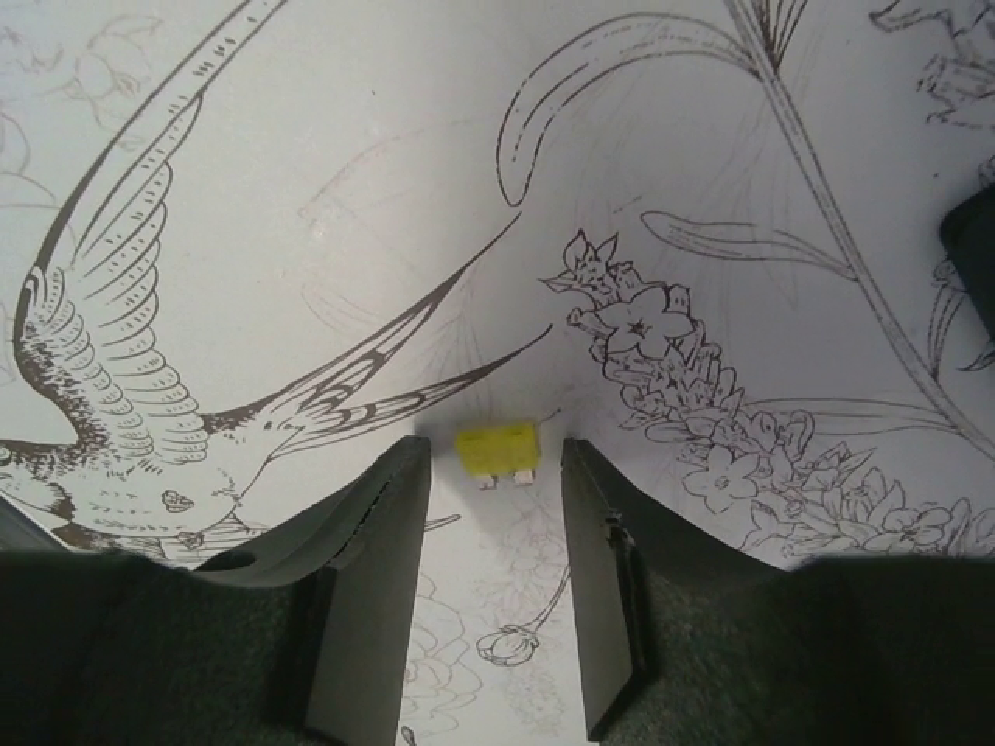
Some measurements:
is the tiny yellow fuse at x=495, y=451 over 3.1 cm wide No.
how big is the tiny yellow fuse at x=495, y=451 lengthwise
(Unit: centimetres) 1.9
